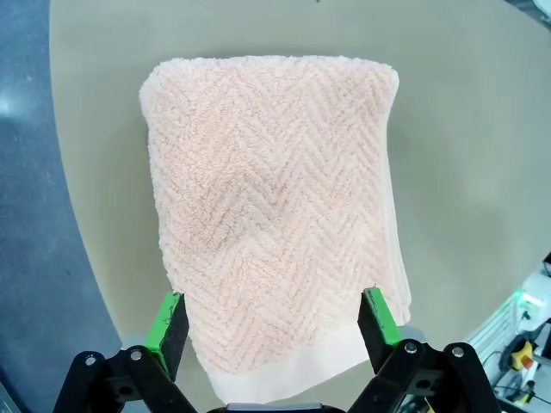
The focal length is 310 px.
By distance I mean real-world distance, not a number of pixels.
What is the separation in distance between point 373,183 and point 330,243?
2.47 inches

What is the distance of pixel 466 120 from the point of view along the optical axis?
0.368 metres

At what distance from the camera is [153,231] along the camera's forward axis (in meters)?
0.240

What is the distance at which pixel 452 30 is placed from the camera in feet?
1.155

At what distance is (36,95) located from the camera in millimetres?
859

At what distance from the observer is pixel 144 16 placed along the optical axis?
21.5 centimetres

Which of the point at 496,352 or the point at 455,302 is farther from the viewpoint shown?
the point at 496,352

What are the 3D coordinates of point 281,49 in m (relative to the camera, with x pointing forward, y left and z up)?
(0.263, -0.006, 0.150)

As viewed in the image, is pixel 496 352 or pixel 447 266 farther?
pixel 496 352

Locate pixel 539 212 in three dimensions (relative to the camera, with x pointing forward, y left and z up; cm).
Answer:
(50.0, -56.9, -0.3)

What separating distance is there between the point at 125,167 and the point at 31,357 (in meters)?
1.312

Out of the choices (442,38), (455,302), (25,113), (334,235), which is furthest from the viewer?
(25,113)

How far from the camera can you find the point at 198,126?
0.195 m

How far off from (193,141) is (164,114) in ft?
0.089

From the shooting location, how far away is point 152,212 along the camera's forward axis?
238 millimetres

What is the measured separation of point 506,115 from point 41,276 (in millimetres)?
1441

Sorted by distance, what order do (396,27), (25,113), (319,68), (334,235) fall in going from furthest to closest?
(25,113), (396,27), (334,235), (319,68)

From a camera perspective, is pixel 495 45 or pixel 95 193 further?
pixel 495 45

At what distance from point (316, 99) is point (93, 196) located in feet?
0.615

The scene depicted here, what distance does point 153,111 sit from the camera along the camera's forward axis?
18.6 centimetres

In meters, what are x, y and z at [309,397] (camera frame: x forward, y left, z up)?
(0.312, -0.039, -0.212)

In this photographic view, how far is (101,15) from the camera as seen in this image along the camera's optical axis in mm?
200

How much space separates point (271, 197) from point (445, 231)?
267 mm
